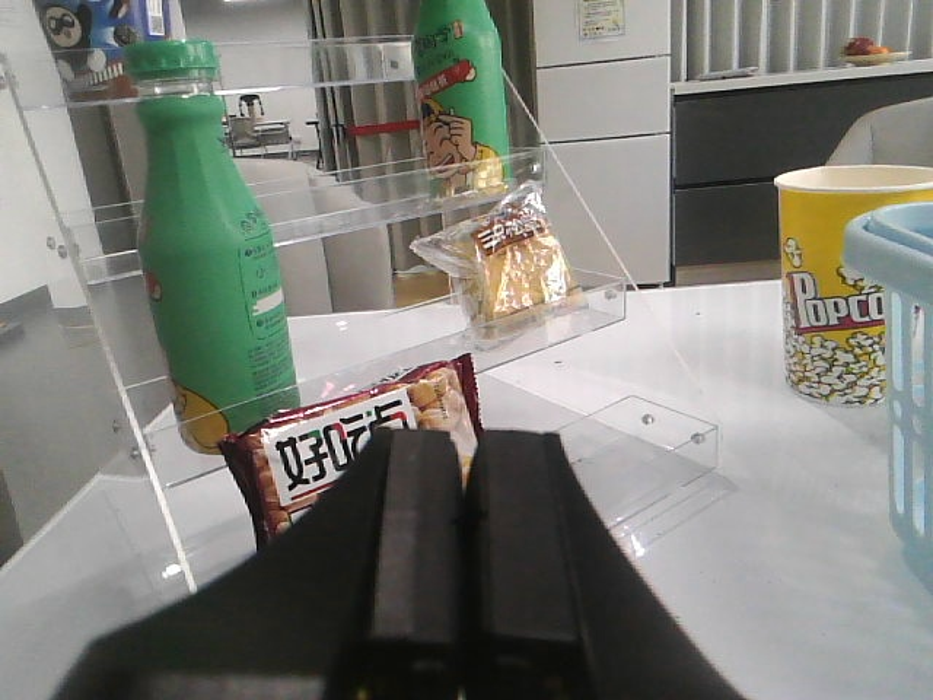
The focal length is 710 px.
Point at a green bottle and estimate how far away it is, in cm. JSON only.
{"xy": [210, 276], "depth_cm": 35.0}
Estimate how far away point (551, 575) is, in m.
0.08
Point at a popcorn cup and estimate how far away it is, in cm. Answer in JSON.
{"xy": [847, 286], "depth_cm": 54.4}
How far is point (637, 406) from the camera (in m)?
0.62
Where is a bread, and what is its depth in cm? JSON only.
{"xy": [509, 270], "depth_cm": 49.0}
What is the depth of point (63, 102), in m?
0.45
